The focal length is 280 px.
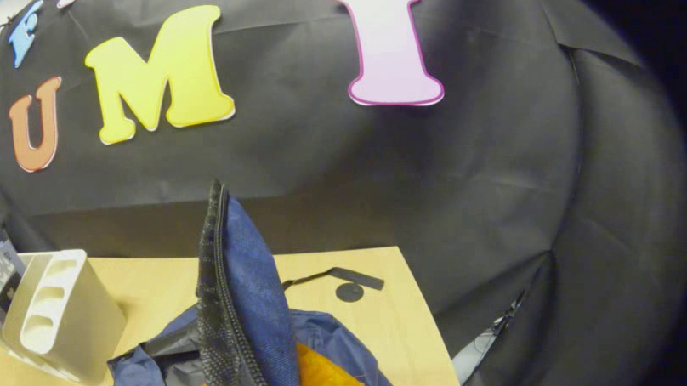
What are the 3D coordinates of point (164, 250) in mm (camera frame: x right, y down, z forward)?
(-458, 152, 603)

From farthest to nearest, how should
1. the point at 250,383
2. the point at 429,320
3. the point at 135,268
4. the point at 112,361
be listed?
the point at 135,268
the point at 429,320
the point at 112,361
the point at 250,383

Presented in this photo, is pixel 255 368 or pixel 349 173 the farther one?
pixel 349 173

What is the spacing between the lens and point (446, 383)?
317 mm

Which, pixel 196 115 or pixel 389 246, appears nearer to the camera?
pixel 196 115

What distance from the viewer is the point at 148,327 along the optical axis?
38.2 centimetres

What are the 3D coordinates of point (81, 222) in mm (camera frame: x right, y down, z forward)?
(-688, 45, 503)

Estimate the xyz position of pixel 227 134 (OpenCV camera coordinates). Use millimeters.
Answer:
(-218, -140, 512)

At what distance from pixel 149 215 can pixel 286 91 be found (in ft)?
1.485

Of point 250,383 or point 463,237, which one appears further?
point 463,237

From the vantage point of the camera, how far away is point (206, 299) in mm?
78

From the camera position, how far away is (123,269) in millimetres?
554

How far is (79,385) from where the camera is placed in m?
0.195

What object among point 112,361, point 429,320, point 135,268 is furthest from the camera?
point 135,268

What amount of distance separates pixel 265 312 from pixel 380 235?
0.588m

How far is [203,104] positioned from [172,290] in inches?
18.22

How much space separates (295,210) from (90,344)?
0.512 metres

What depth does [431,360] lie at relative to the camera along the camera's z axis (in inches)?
14.40

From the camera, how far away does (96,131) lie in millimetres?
456

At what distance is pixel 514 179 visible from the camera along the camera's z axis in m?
0.616

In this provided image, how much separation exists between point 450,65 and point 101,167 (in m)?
0.814

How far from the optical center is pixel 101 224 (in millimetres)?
526

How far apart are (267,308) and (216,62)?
1.774 ft
